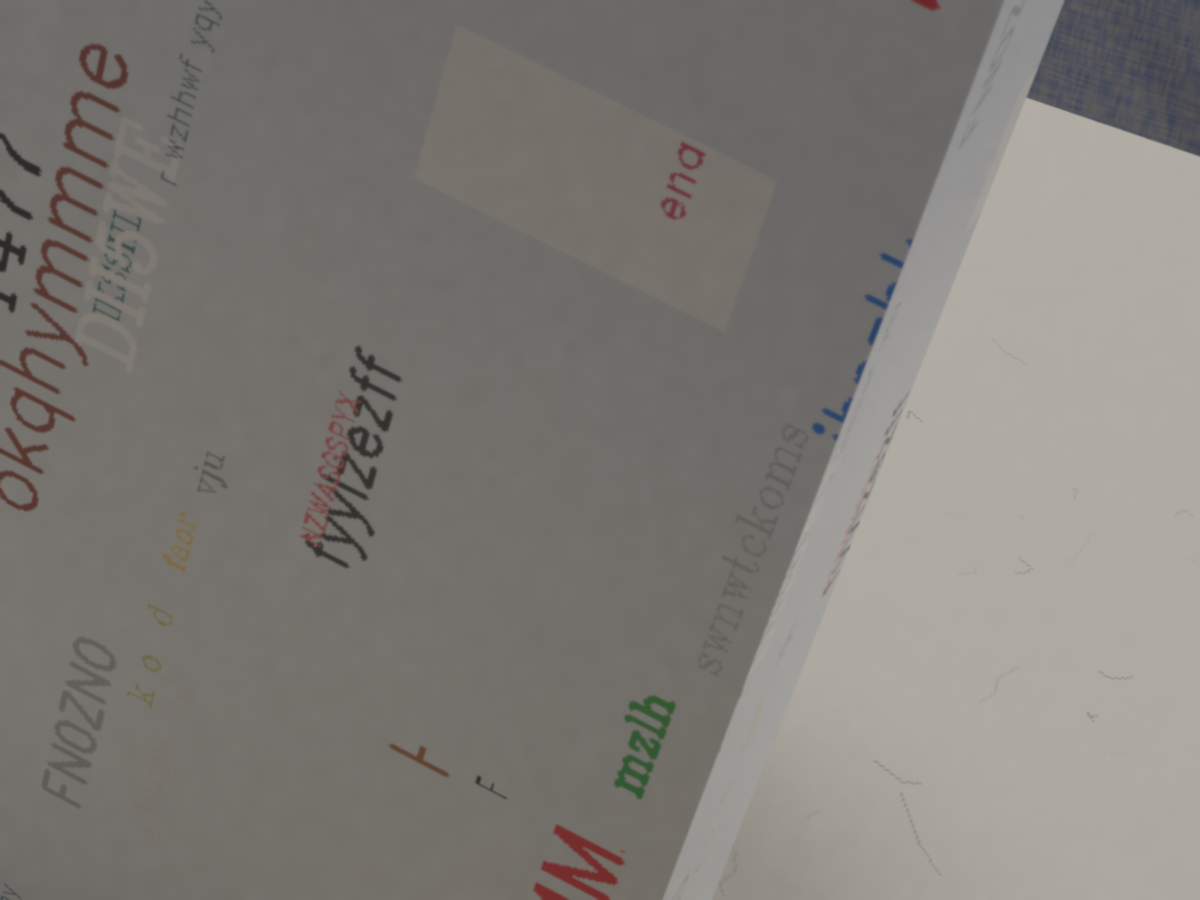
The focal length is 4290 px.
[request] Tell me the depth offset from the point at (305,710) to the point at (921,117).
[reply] Approximately -115 millimetres.
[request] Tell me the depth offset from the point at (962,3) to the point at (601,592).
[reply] Approximately 86 millimetres.
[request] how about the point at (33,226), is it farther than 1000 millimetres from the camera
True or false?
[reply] false
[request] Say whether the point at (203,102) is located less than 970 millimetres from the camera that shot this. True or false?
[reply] true
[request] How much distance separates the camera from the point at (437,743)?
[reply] 682 millimetres, roughly.
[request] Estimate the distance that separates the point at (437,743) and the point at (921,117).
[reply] Somewhere around 156 millimetres.
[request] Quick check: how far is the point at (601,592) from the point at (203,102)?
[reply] Around 95 millimetres, point to point.
